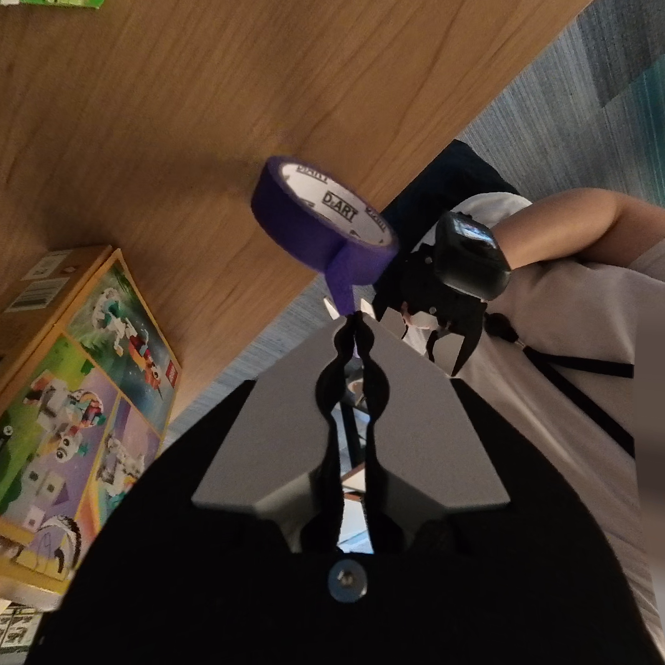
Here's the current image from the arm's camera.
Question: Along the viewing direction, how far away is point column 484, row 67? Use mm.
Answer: 218 millimeters.

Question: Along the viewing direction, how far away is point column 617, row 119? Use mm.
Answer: 1354 millimeters.

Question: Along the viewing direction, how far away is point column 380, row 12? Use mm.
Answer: 199 millimeters.

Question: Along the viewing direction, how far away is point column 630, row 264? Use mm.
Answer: 353 millimeters.

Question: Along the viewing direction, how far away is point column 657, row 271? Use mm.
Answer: 330 millimeters.

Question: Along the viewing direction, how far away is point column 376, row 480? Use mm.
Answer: 73 millimeters.

